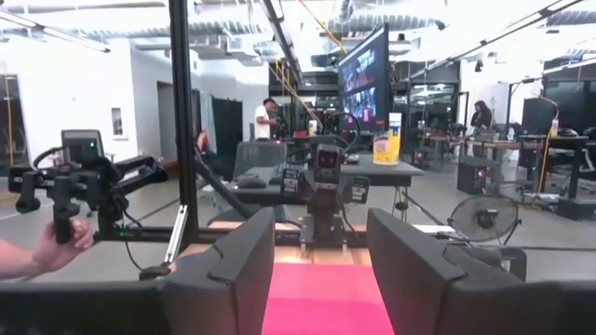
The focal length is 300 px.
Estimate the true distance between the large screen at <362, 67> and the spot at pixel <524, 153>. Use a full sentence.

The direct distance between the large screen at <362, 67> and the spot at pixel <524, 153> works out to 3.72 metres.

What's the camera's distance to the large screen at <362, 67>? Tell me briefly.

The large screen at <362, 67> sits 1.26 metres from the camera.

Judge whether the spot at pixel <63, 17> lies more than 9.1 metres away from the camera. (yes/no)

No.

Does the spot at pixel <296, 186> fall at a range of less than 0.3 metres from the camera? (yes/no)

No.

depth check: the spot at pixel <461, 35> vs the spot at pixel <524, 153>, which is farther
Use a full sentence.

Comparing the spot at pixel <461, 35> with the spot at pixel <524, 153>, the object at greater depth is the spot at pixel <461, 35>.

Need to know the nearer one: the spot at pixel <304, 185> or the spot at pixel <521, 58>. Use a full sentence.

When the spot at pixel <304, 185> and the spot at pixel <521, 58> are compared by distance to the camera, the closer is the spot at pixel <304, 185>.

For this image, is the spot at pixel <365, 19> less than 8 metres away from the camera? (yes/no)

Yes.

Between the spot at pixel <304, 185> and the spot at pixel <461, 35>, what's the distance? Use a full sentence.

The segment joining the spot at pixel <304, 185> and the spot at pixel <461, 35> has a length of 5.24 metres.

